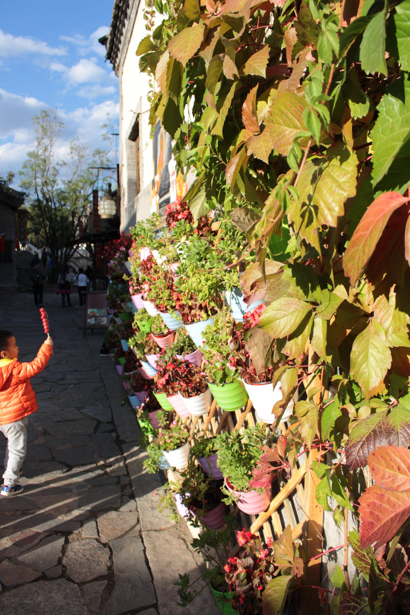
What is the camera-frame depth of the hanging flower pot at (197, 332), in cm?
208.0
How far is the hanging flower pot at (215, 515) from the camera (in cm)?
240.0
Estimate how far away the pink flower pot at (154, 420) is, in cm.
365.6
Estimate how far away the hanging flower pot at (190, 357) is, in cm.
254.9
